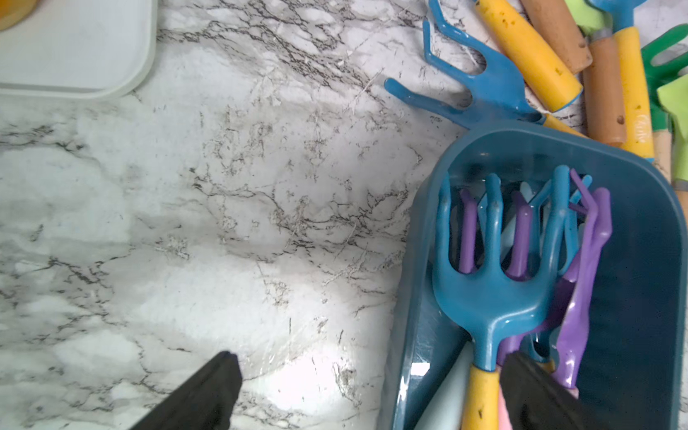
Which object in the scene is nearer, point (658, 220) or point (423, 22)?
point (658, 220)

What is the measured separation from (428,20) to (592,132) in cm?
15.1

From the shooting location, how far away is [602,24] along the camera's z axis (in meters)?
0.21

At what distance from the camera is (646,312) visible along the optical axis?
0.15 m

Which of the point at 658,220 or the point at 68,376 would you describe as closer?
the point at 658,220

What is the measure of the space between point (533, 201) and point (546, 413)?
5.75 inches

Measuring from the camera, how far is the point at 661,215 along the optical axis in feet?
0.48

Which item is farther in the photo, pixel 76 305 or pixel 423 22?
pixel 423 22

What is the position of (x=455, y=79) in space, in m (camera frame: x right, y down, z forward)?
(0.084, -0.094, 0.198)

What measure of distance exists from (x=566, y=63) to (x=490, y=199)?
0.428 ft

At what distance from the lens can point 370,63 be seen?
0.20 meters

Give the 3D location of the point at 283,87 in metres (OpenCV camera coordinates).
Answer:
(-0.040, -0.082, 0.193)

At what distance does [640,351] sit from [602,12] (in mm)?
244

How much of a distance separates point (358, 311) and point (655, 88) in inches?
11.94

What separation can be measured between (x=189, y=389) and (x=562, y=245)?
18.8 centimetres

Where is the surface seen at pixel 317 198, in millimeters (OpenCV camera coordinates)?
(-17, -11, 193)

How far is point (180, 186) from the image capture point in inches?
7.32

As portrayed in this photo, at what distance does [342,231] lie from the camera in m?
0.19

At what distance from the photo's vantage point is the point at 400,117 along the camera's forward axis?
0.20 m

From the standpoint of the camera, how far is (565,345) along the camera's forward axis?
15.2 centimetres

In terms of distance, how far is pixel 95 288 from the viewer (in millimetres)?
181
